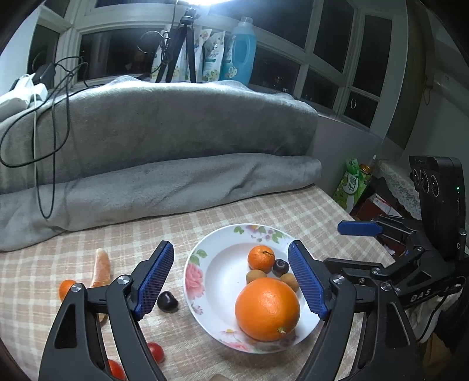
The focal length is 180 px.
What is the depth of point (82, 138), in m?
0.191
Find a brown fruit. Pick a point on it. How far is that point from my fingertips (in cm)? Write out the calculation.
Where the fingertips would meet: pixel (230, 241), depth ≈ 13.1 cm
Brown fruit: pixel (254, 274), depth ≈ 20.4 cm
Ahead = object depth - fingertip depth = 20.4 - 13.1 = 7.3 cm
Right of the fingertips ≈ 2.9 cm
Down from the fingertips ≈ 6.2 cm
Straight-line distance = sqrt(ahead^2 + right^2 + down^2) = sqrt(7.3^2 + 2.9^2 + 6.2^2) = 10.0 cm
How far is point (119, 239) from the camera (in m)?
0.227
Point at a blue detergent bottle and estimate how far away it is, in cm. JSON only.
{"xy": [238, 61], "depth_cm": 51.5}
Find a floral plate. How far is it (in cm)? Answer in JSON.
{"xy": [215, 270], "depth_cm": 21.3}
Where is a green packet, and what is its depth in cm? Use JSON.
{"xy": [352, 185], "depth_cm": 64.1}
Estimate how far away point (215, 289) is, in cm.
19.5
